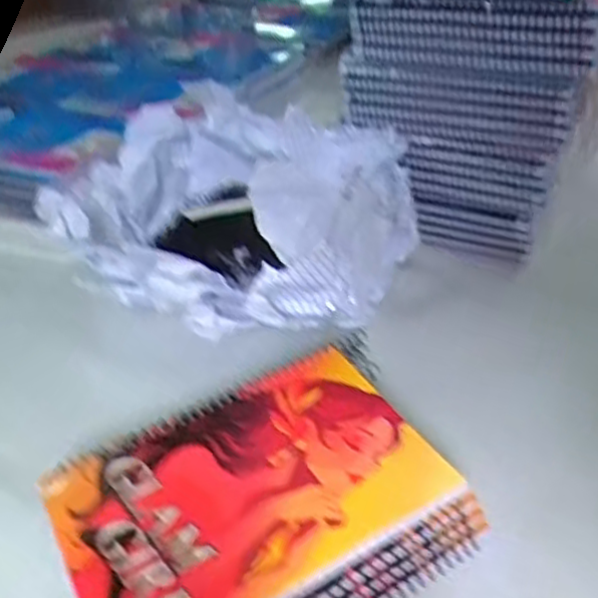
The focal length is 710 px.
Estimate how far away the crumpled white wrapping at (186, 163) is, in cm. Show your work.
Edge pixels: (38, 192), (387, 290)
True size ≈ 30.0 cm
Size in pixels = √((387 − 38)² + (290 − 192)²) = 362 px
Distance from the camera = focal length × true size ÷ size in pixels = 710 × 30.0 ÷ 362 = 58.8 cm
